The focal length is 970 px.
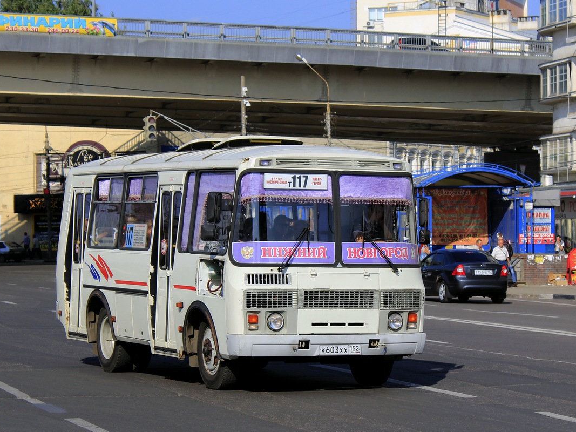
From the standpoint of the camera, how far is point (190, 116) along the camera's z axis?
46.8m

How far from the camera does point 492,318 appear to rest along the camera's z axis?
20.9 metres

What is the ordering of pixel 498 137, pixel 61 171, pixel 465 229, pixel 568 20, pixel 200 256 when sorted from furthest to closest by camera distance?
pixel 61 171 > pixel 498 137 > pixel 568 20 > pixel 465 229 > pixel 200 256

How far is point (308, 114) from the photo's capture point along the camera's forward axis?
4479cm

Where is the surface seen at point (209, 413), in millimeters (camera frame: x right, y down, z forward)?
(-717, 1801, 8839)

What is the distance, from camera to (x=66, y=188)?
45.0ft

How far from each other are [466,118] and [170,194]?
36.7 m

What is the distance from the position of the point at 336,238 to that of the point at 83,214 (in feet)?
14.5

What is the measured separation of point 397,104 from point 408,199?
31.5 metres

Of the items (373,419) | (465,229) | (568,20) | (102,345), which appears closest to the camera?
(373,419)

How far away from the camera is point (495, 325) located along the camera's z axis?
62.4 ft

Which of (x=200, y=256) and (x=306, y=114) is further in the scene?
(x=306, y=114)

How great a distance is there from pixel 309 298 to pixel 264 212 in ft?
3.24

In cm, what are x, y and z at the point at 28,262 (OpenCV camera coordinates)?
(-1630, 294, 6101)

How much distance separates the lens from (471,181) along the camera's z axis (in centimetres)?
3520

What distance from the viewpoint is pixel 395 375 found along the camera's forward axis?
39.0 ft

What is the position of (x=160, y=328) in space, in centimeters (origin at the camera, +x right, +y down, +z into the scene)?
(-146, 128, 1108)

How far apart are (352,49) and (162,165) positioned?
2957 centimetres

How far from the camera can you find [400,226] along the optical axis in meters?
10.5

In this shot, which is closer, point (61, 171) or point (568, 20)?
point (568, 20)

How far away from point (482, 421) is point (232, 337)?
2564mm

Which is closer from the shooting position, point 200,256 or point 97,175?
point 200,256

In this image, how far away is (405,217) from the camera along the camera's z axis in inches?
416
